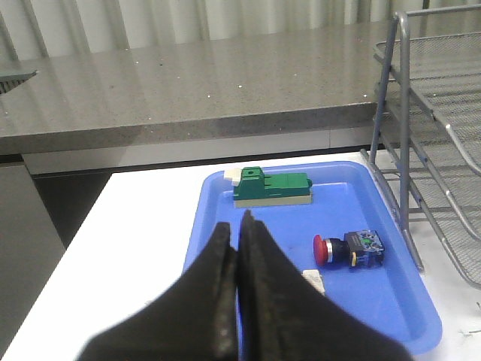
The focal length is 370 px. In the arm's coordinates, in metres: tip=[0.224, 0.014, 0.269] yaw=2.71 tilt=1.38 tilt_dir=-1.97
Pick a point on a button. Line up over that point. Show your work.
Button: at (349, 249)
Going straight down, the gripper lands: below the image
Gap right in the image ≈ 0.102 m
Gap up in the image ≈ 0.232 m
Image right, in the arm's axes = (cos(yaw), sin(yaw)) = (cos(2.71), sin(2.71)) = (-0.908, 0.418)
Image up, in the arm's axes = (-sin(yaw), cos(yaw)) = (-0.418, -0.908)
Move = gap right × image right + gap up × image up = 0.102 × (-0.908, 0.418) + 0.232 × (-0.418, -0.908) = (-0.190, -0.168) m
Goal = tip + move = (0.224, 0.014) + (-0.190, -0.168) = (0.034, -0.154) m
Length of the move = √((-0.190)² + (-0.168)²) = 0.254 m
Lined up before moving (within 0.02 m)? 0.254 ≥ 0.02, so no
